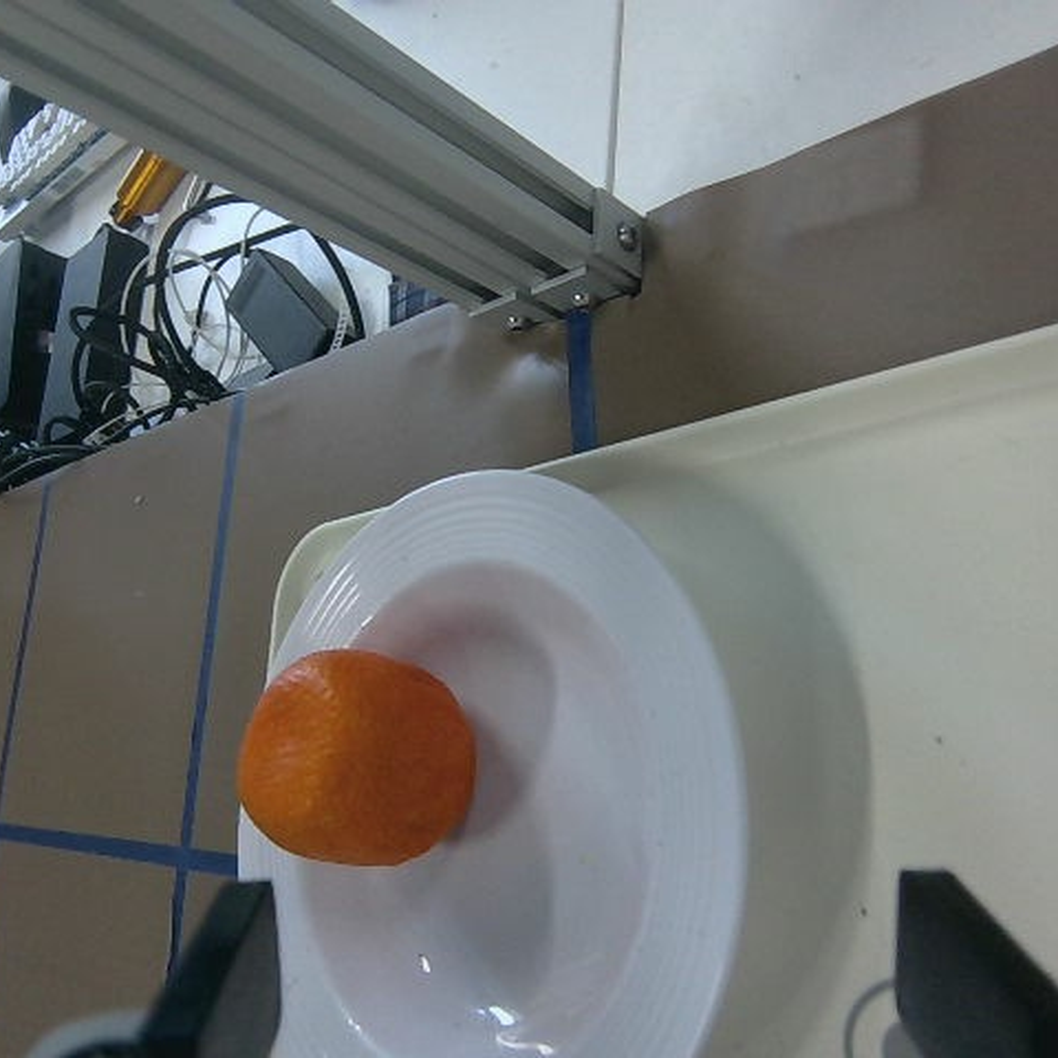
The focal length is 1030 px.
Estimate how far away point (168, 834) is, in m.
0.502
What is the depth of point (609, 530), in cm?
30.6
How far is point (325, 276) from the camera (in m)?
0.596
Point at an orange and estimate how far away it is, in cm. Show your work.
Position in the image: (355, 770)
Endpoints: (248, 732), (472, 788)
Span in the image = sqrt((472 - 248)^2 + (788 - 732)^2) = 231 px
Real span ≈ 7.7 cm
Distance from the camera = focal length * real span / span in the image = 1030 * 7.7 / 231 = 34.3 cm
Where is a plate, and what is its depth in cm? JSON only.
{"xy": [567, 926], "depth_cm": 32.1}
